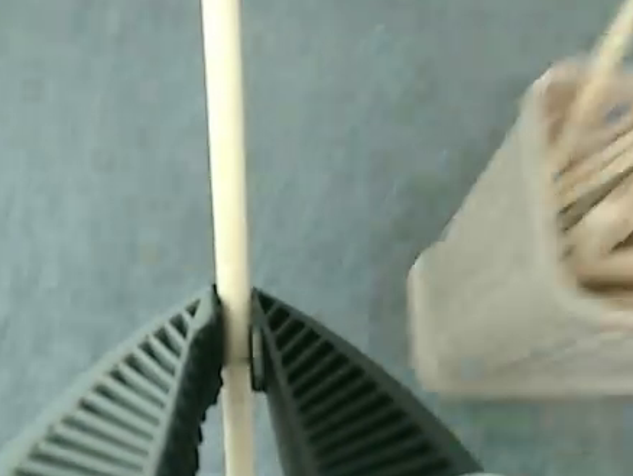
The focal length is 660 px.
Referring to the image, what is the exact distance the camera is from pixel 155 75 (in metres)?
0.375

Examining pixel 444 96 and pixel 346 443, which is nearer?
pixel 346 443

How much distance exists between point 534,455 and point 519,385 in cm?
4.1

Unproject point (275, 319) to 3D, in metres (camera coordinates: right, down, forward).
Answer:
(-0.008, 0.015, 0.125)

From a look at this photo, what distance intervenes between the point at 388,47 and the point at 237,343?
1.027 feet

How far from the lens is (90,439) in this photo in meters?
0.090

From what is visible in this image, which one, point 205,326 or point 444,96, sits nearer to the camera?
point 205,326

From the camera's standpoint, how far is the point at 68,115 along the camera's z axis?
358 mm

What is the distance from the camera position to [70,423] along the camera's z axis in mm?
94

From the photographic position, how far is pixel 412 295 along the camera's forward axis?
0.358m

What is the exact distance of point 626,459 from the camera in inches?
13.17

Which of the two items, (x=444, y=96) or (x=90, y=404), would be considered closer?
(x=90, y=404)

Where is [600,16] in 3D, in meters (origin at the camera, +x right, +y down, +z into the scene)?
(0.180, -0.141, 0.426)

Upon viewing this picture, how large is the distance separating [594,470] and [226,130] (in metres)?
0.289

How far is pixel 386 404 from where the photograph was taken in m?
0.101

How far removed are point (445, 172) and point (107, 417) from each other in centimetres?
31.6

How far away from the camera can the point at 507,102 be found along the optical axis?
406mm

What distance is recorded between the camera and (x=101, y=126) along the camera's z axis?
0.357m

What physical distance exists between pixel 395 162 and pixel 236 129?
0.887ft

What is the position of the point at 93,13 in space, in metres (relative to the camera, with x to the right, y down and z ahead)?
(-0.133, -0.133, 0.384)

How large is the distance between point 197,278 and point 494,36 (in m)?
0.240
